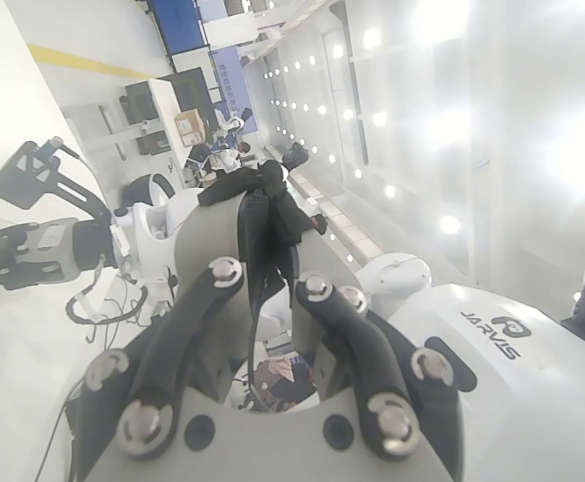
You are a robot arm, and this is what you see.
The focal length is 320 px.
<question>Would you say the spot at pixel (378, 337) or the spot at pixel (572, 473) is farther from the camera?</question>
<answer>The spot at pixel (572, 473).</answer>
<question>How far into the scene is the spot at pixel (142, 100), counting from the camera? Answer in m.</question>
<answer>About 2.83 m.</answer>
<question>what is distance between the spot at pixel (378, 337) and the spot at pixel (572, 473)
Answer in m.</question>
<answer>About 0.33 m.</answer>
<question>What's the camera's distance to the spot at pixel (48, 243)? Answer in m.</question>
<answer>About 0.32 m.</answer>
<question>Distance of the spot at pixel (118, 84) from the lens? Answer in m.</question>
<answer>About 2.88 m.</answer>
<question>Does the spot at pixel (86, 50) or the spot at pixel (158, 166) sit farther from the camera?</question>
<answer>The spot at pixel (158, 166).</answer>
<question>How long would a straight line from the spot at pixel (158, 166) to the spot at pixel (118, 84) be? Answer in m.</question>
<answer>About 0.86 m.</answer>
